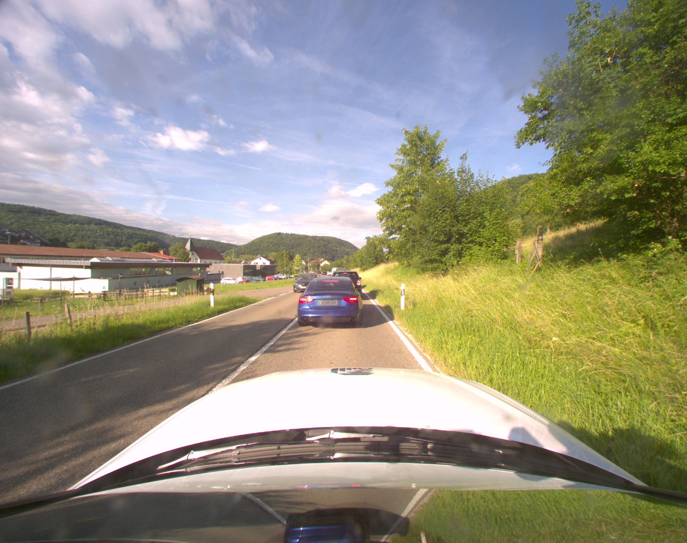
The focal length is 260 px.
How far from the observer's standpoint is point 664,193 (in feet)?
18.2

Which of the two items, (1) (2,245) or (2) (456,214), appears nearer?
(2) (456,214)

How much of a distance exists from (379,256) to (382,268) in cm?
920

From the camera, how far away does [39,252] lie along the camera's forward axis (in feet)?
167

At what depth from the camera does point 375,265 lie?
57506 millimetres

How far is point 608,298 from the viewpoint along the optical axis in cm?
438

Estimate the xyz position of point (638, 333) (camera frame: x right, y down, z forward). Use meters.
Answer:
(4.34, 0.94, 3.85)

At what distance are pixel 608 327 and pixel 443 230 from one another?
13028 millimetres

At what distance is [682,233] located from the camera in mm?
6086

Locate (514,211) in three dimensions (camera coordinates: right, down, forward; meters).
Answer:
(9.83, -3.39, 15.20)

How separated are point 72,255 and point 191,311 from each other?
7149 centimetres

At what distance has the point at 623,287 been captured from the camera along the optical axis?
4.92m

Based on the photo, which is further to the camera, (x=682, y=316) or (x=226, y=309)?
(x=226, y=309)

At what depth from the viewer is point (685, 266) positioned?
5.23 meters

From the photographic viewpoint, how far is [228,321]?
7.98 meters

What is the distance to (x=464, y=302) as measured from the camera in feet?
24.1

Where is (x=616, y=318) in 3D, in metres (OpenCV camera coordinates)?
(4.71, 0.85, 4.51)

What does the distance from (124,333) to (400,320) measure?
7.10m

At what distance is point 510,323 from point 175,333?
26.0 ft

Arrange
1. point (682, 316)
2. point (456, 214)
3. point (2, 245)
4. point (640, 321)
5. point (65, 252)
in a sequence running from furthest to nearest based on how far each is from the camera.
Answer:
point (65, 252) → point (2, 245) → point (456, 214) → point (640, 321) → point (682, 316)

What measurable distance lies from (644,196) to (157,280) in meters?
66.4

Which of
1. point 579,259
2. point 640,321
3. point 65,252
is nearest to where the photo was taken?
point 640,321

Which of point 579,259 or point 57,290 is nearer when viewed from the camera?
point 579,259
